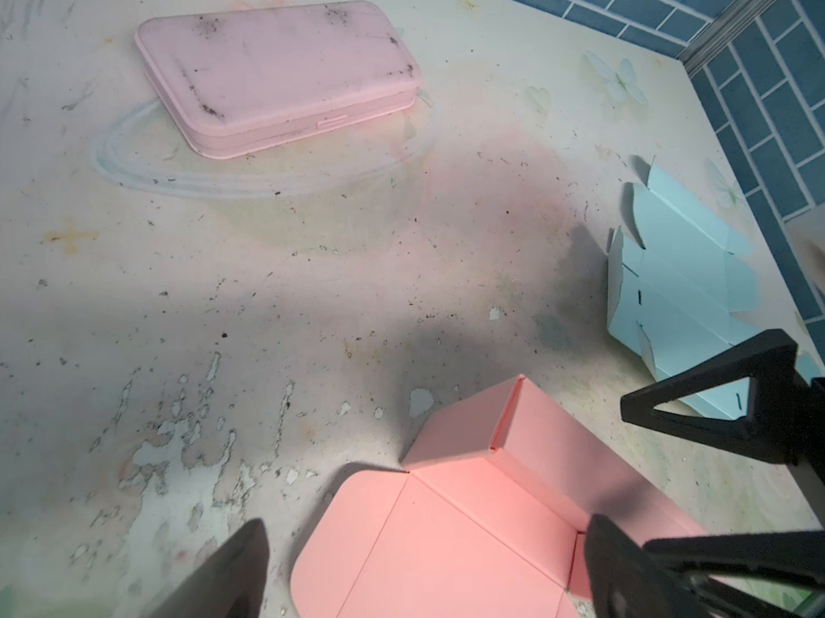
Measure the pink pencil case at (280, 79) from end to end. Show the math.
True size ≈ 20.3 cm
Edge pixels: (156, 91), (418, 66)
Size in the image = √((418 − 156)² + (91 − 66)²) = 263 px
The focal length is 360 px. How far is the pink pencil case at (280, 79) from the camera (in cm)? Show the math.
Depth = focal length × true size / size in the image = 360 × 20.3 / 263 = 27.8 cm
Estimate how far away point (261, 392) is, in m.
0.228
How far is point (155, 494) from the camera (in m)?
0.193
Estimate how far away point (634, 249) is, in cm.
42.2
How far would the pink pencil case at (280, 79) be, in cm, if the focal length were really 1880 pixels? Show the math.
Depth = focal length × true size / size in the image = 1880 × 20.3 / 263 = 145.1 cm
